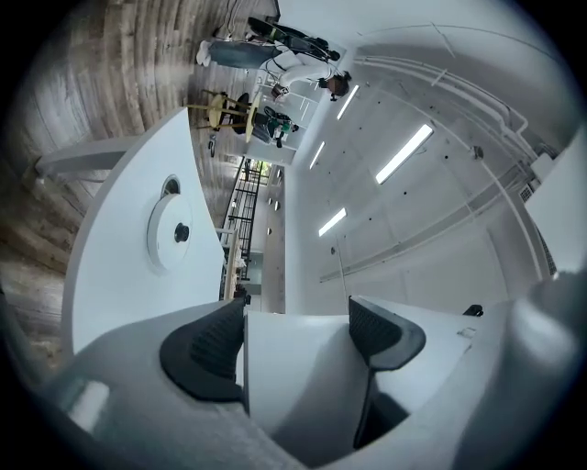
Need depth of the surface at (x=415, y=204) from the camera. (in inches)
79.8 in
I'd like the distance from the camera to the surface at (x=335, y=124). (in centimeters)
429.2 cm
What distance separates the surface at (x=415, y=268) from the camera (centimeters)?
179.5 cm
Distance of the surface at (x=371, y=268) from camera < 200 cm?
nope
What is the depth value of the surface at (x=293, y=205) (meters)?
5.399 m
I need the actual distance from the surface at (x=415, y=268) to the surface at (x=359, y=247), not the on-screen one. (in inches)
60.9 in
